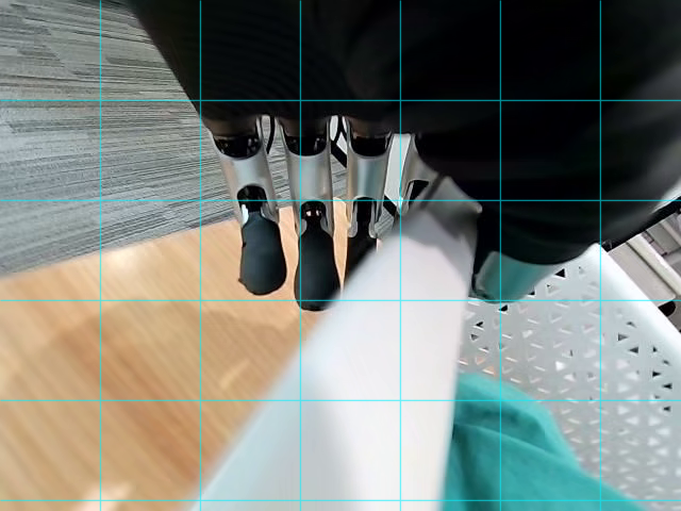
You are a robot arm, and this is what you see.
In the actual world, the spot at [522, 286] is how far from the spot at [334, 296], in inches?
2.0 inches.
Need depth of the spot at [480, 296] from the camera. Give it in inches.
3.4 inches.
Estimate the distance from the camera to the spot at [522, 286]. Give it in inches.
3.2 inches.
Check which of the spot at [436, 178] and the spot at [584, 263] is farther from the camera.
The spot at [584, 263].
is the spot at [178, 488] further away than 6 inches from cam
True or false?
False.
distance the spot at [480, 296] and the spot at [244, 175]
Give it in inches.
3.2 inches.
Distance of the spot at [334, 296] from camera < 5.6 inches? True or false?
True.
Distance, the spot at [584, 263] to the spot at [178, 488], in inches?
9.1 inches.
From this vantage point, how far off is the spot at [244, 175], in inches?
4.2 inches.
